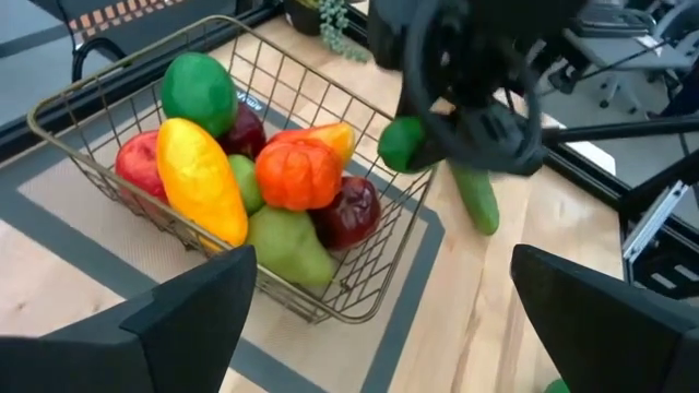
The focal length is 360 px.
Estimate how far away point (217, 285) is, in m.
0.082
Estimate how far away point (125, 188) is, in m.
0.290
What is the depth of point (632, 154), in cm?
268.3
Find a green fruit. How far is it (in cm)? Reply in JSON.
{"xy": [199, 93], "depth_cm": 30.7}
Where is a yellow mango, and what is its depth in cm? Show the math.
Position in the image: (202, 179)
Opposite edges: (175, 118), (221, 240)
Span in pixels = sqrt((221 - 175)^2 + (240 - 118)^2) = 130 px
Real span: about 10.2 cm
Depth = focal length * real span / span in pixels = 360 * 10.2 / 130 = 28.2 cm
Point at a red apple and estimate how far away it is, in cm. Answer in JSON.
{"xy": [139, 164], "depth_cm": 30.2}
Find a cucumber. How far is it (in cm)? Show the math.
Position in the image: (478, 201)
Opposite edges: (463, 202), (493, 191)
Span in pixels = sqrt((493 - 463)^2 + (202 - 191)^2) = 32 px
Real span: about 4.4 cm
Depth = focal length * real span / span in pixels = 360 * 4.4 / 32 = 49.5 cm
